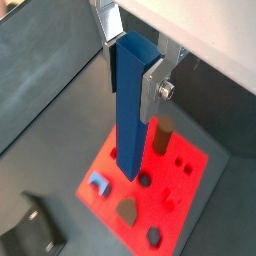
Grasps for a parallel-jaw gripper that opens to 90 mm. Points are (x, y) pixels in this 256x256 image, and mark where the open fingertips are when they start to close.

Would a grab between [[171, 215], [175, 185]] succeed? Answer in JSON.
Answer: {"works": true}

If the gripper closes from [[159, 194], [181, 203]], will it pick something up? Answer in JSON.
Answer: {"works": true}

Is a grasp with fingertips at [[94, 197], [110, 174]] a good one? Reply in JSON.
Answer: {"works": true}

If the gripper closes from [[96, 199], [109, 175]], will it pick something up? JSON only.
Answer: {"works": true}

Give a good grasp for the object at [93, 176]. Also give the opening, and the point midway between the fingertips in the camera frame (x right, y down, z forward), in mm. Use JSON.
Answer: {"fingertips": [[96, 195], [106, 174]], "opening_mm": 41, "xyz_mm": [-53, 96, 350]}

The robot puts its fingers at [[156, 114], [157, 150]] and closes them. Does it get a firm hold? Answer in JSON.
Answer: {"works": true}

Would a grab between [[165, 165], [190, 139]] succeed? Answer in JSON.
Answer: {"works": false, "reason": "misses"}

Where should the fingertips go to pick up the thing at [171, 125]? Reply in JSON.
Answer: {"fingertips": [[151, 127], [175, 139]]}

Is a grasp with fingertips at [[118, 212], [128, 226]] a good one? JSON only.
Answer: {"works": false, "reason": "too_narrow"}

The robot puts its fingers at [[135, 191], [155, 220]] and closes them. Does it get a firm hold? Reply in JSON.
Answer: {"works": false, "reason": "slips"}

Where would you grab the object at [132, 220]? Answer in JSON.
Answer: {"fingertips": [[116, 223], [139, 198]]}

